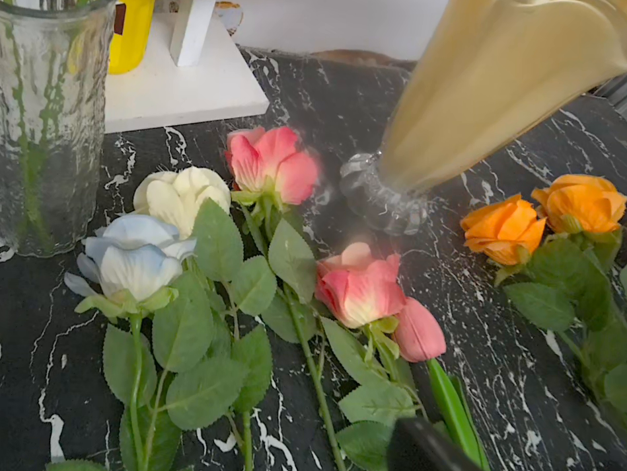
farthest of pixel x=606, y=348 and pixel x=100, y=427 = pixel x=606, y=348
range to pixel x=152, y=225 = 10.6 inches
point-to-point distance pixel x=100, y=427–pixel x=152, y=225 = 4.8 inches
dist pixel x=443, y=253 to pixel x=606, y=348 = 5.5 inches
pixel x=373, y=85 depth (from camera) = 23.2 inches
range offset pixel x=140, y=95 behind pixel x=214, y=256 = 2.5 inches
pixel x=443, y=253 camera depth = 18.9 inches
